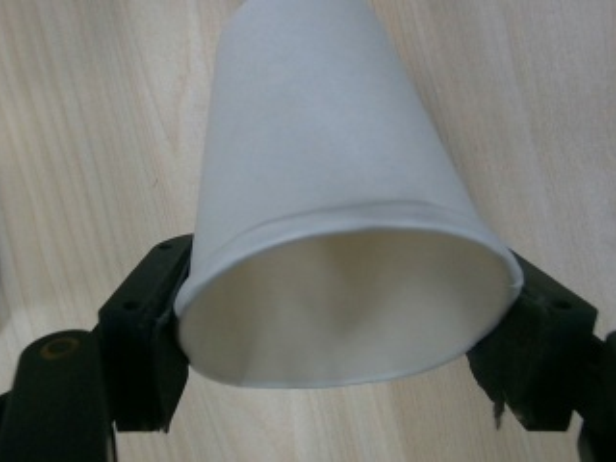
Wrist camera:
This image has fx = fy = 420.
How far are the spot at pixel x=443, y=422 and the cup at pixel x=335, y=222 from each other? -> 0.163 m
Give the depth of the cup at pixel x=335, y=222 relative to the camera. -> 0.054 m
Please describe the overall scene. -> A plain white cup is positioned between the two black fingers of a gripper, with its open end facing the lower part of the view. Behind it is a light-coloured surface with a wood-grain pattern.
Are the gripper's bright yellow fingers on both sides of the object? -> The fingers are black, not yellow.
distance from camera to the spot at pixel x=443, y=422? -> 0.183 m
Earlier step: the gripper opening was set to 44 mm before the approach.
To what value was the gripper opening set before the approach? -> The gripper opening was set to 44 mm.
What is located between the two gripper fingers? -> A white cup.
